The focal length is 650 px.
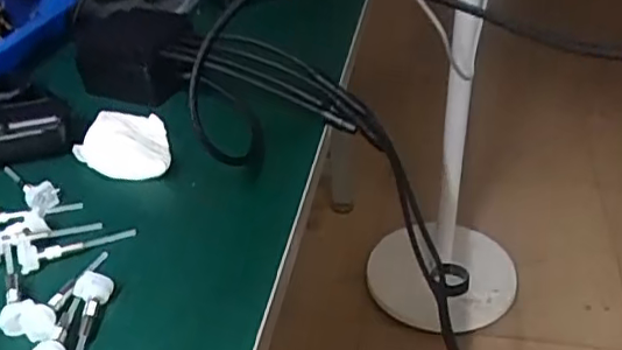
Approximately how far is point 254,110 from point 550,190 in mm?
775

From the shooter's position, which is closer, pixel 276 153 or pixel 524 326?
pixel 276 153

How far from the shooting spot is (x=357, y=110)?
0.471m

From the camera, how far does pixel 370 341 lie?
1.087m

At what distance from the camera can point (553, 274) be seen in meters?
1.150

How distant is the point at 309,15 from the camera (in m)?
0.571

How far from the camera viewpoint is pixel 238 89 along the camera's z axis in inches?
18.65

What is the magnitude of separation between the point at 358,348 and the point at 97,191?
2.431 ft

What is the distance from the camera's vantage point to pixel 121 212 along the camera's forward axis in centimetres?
40.3

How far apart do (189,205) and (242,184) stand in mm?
37

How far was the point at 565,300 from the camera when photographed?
3.811ft

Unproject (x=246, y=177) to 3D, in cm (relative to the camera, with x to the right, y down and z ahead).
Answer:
(-4.2, 0.2, 42.6)

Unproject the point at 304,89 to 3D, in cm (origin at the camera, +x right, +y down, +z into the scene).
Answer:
(-0.5, -6.1, 46.3)

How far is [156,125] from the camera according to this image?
18.50 inches

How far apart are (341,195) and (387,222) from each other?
0.138 m

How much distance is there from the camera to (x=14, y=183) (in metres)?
0.434

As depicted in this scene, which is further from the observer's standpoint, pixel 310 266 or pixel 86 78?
pixel 310 266

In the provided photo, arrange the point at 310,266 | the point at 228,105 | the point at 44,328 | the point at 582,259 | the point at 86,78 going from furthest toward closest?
the point at 310,266
the point at 582,259
the point at 86,78
the point at 228,105
the point at 44,328

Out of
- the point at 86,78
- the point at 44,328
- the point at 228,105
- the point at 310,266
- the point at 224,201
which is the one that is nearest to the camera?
the point at 44,328

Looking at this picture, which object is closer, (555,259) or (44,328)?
(44,328)

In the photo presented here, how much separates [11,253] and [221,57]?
7.78 inches

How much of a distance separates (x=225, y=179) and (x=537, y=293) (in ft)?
2.914

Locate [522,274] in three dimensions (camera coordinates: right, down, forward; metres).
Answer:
(0.374, 0.176, 1.147)
